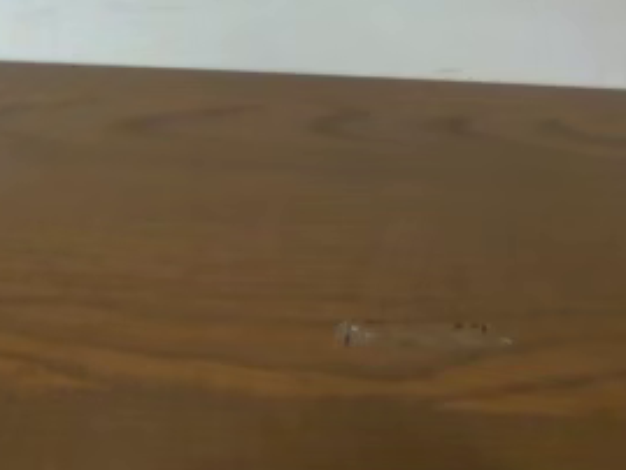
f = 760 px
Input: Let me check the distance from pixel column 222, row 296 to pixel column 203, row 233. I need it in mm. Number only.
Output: 57
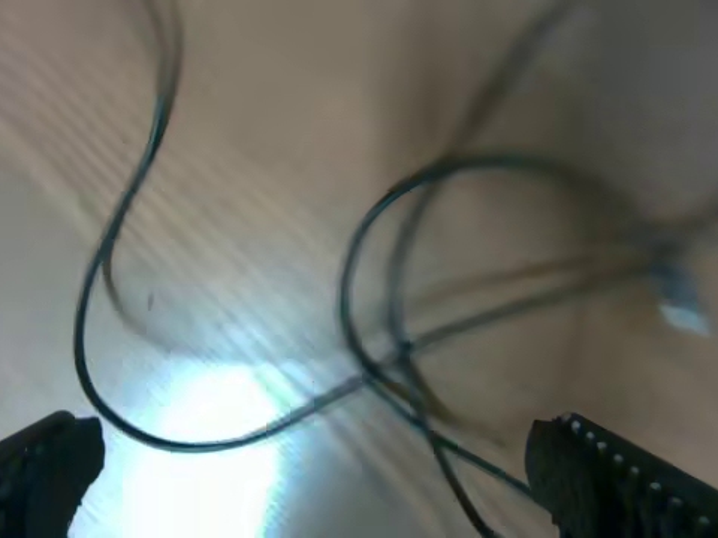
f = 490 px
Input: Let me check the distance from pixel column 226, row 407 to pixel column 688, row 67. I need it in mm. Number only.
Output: 280
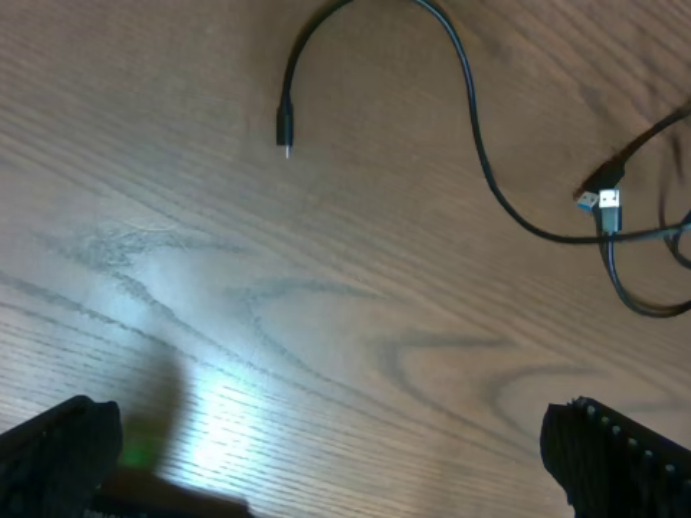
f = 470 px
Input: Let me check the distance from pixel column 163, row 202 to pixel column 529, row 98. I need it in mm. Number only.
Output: 256
